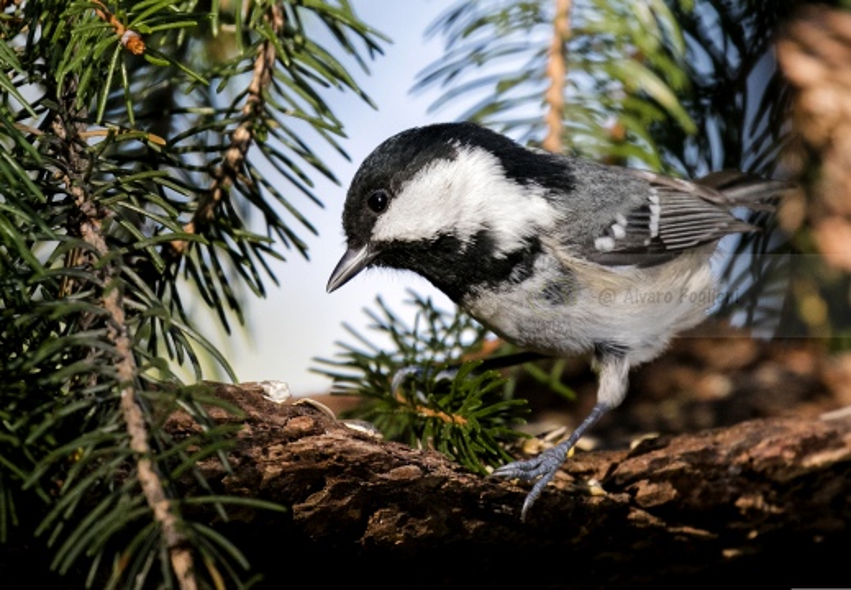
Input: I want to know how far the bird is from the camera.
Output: 27.9cm.
